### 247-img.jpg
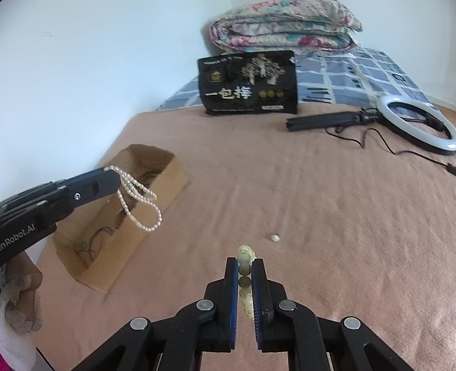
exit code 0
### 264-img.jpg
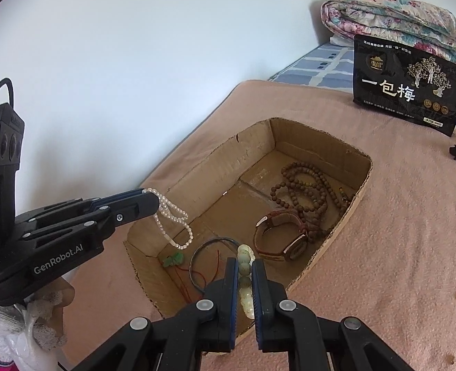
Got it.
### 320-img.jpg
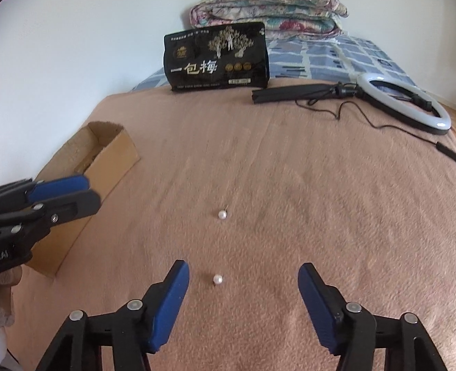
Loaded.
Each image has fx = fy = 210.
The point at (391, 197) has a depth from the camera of 8 inches.
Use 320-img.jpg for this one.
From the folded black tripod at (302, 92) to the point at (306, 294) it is 14 inches.
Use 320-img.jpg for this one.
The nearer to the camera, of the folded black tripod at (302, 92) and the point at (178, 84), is the folded black tripod at (302, 92).
